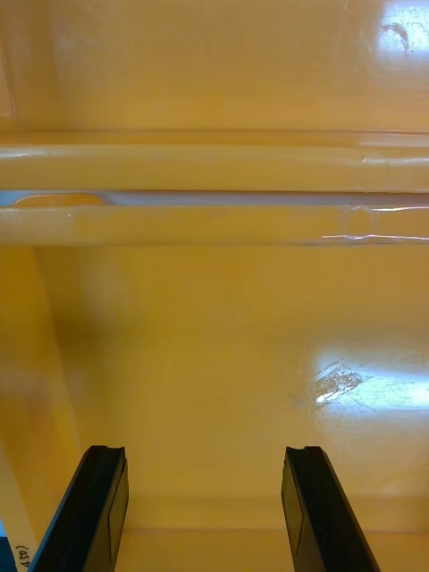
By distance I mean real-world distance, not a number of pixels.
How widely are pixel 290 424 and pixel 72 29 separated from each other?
26.3 cm

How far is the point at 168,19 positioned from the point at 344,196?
11.4 centimetres

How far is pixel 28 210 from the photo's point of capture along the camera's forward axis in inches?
4.94

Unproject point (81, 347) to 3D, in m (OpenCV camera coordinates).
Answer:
(-0.080, 0.039, 0.226)

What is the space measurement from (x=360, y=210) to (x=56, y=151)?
107mm

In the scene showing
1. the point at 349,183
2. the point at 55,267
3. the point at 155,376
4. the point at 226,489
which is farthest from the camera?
the point at 226,489

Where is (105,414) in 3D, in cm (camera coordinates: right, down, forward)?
(-7.1, 9.0, 24.7)

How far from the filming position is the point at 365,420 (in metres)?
0.25

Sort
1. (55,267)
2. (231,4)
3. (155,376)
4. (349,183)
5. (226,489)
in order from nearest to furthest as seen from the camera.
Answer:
(349,183), (231,4), (55,267), (155,376), (226,489)

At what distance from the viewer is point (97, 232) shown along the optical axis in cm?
12.7

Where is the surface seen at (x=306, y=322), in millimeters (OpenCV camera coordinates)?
(61, 22, 218)

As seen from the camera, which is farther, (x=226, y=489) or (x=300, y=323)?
(x=226, y=489)

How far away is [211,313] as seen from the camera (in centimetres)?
21.5

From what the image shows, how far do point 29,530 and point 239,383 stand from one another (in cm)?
15.1

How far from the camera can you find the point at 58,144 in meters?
0.12

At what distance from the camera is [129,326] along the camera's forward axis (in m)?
0.22

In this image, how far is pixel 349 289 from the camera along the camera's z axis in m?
0.21

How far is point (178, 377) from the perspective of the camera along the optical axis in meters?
0.23

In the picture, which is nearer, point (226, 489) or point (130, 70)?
point (130, 70)

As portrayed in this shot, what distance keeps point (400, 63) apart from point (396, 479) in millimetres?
283

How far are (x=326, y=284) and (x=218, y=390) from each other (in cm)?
10.0

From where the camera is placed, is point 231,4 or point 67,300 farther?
point 67,300

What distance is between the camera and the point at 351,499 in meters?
0.28
